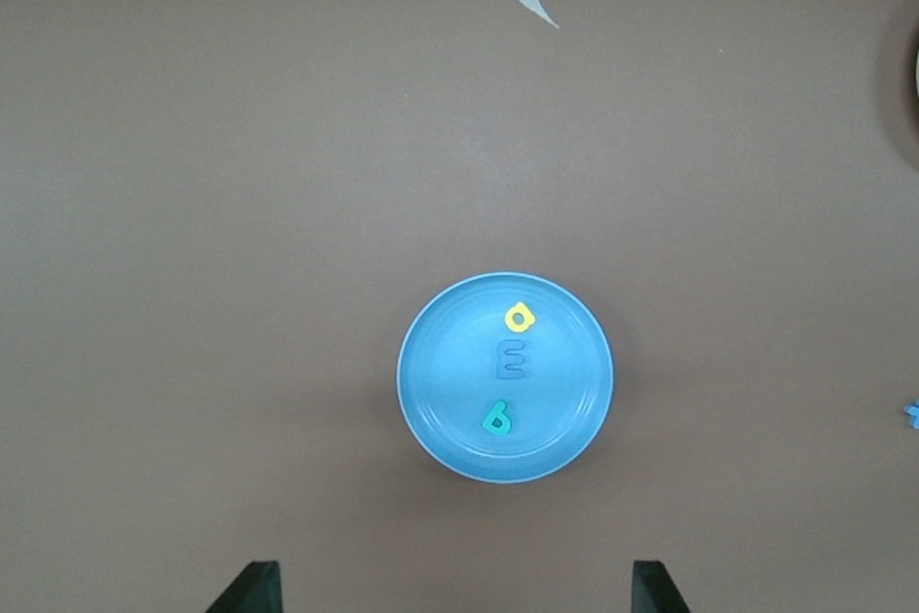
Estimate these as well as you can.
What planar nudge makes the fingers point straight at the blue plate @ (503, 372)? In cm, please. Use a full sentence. Lining up the fingers on the blue plate @ (503, 372) means moving them 1.6 cm to the right and 0.6 cm up.
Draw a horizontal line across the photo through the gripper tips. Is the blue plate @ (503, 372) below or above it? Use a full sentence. In the photo, the blue plate @ (503, 372) is above the gripper tips.
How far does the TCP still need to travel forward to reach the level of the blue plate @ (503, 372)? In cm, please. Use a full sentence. The blue plate @ (503, 372) lies ahead of the gripper tips, along the gripper axis, by 39.9 cm.
